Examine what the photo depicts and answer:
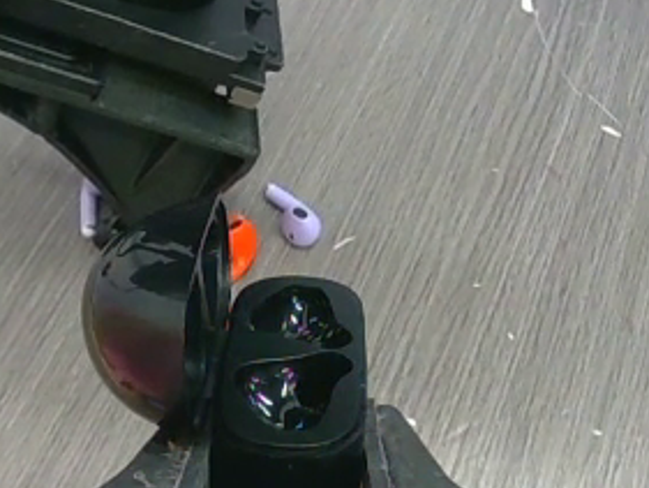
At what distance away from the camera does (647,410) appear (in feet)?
0.990

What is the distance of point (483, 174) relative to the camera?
1.190 feet

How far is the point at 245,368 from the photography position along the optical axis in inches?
4.81

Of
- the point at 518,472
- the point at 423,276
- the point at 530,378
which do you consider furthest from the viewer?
the point at 423,276

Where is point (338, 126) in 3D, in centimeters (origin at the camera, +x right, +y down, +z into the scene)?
(0.5, -4.8, 37.7)

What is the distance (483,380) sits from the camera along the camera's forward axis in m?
0.307

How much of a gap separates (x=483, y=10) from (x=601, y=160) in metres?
0.098

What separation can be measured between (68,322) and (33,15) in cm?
12.1

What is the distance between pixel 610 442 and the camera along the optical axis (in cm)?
29.4

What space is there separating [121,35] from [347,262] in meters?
0.128

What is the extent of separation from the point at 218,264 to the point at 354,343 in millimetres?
23

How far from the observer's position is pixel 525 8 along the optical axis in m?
0.423

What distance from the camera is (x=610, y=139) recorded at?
1.230ft

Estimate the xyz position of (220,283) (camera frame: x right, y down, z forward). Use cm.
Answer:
(-1.5, 0.6, 13.1)

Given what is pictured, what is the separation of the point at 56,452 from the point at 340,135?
0.169 metres

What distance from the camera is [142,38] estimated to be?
0.244m

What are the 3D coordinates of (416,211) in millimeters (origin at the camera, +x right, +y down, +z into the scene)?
(35, -12, 351)

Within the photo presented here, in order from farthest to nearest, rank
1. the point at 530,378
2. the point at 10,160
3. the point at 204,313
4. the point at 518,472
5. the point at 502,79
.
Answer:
the point at 502,79
the point at 10,160
the point at 530,378
the point at 518,472
the point at 204,313

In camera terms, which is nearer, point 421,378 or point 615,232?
point 421,378

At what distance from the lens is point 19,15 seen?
23.5 cm

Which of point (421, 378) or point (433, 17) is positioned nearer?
point (421, 378)

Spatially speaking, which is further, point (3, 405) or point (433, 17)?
point (433, 17)
